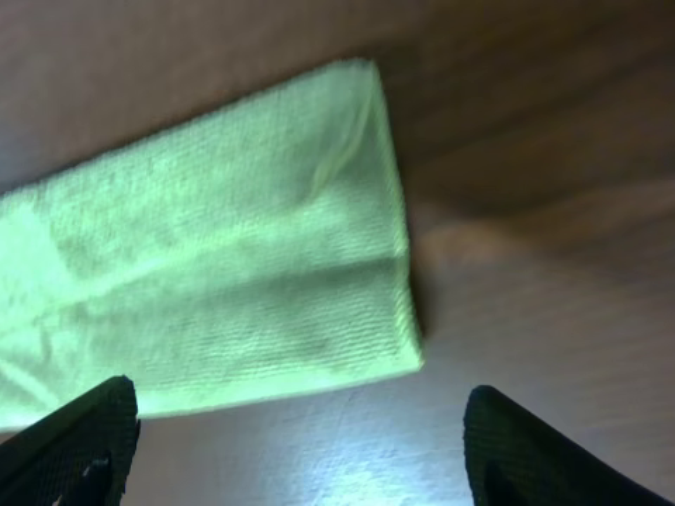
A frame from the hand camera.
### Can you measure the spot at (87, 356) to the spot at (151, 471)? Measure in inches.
2.5 inches.

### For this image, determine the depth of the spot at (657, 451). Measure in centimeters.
15.4 centimeters.

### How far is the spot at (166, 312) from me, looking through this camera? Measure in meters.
0.202 meters.

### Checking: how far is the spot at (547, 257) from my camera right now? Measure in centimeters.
16.2 centimeters.

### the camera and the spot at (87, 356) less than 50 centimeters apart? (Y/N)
Y.

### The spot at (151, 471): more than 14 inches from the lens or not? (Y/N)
N.

